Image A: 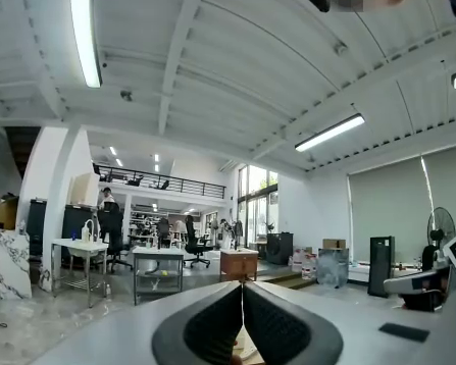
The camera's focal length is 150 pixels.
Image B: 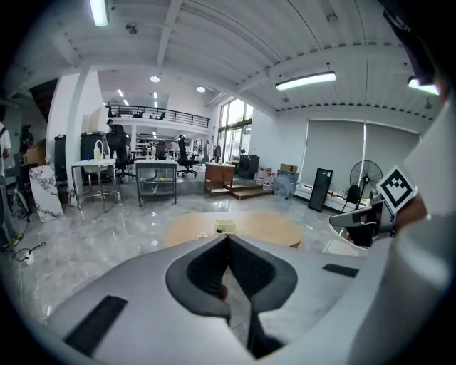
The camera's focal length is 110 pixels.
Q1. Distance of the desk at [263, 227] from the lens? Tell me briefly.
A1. Somewhere near 2.6 ft.

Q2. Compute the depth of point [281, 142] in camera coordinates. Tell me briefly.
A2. Roughly 11.4 ft from the viewpoint.

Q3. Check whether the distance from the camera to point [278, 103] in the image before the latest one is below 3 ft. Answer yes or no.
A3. no

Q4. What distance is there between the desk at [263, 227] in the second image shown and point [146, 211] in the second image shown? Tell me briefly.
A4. roughly 5.7 ft

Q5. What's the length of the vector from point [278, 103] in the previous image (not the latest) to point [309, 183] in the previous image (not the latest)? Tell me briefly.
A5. It comes to 9.3 ft.

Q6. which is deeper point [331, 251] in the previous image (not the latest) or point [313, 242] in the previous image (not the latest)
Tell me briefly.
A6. Point [313, 242] in the previous image (not the latest), it's more distant.

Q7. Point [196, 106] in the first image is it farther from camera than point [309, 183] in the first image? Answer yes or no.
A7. no

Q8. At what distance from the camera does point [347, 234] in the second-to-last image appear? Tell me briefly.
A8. About 9.2 ft from the camera.

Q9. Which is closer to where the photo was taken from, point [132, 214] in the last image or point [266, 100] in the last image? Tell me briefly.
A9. Point [132, 214] in the last image is nearer.

